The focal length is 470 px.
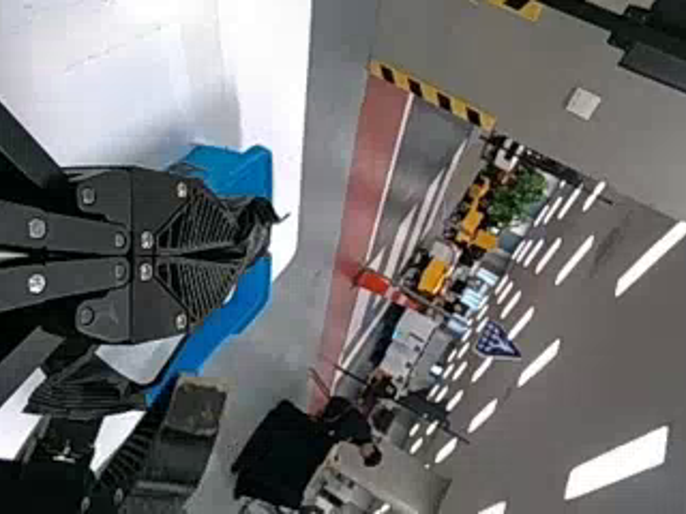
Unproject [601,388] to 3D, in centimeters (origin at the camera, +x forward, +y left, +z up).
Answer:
(389.2, -227.7, -116.7)

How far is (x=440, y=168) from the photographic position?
6.253 m

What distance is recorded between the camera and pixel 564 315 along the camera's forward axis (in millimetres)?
5601

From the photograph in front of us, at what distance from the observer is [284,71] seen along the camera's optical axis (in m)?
0.597

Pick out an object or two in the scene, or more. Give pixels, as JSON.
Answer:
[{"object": "dark pouch", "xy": [264, 219]}]

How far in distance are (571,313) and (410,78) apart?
13.528 ft

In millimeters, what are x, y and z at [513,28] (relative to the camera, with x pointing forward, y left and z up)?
(2117, -806, 1083)

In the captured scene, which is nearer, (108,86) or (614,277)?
(108,86)

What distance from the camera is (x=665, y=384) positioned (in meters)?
3.114

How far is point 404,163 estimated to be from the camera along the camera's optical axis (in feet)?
14.798

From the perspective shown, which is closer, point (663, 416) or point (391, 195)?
point (663, 416)

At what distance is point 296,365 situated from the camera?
474.5 centimetres

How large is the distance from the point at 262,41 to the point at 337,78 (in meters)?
2.075

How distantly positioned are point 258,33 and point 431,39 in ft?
6.995

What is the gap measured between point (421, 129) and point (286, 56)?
157.67 inches

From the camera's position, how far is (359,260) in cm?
487.9

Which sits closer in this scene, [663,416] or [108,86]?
[108,86]

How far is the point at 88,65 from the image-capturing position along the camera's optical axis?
37.2cm
